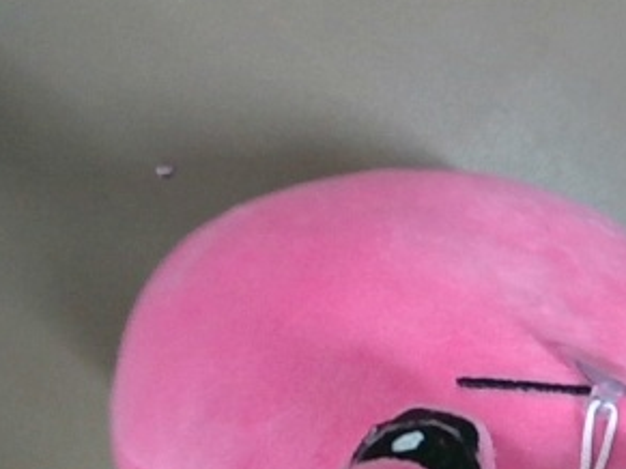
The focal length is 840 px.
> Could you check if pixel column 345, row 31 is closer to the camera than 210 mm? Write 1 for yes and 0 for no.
0
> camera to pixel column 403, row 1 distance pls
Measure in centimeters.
Maybe 37.0 cm.
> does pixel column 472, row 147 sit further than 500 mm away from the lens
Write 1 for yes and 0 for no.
0
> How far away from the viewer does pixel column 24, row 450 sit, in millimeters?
399 mm, roughly.
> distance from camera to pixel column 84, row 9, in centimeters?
Pixel column 84, row 9 sits about 37.9 cm away.
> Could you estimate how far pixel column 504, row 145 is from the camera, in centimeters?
Looks like 37.3 cm.
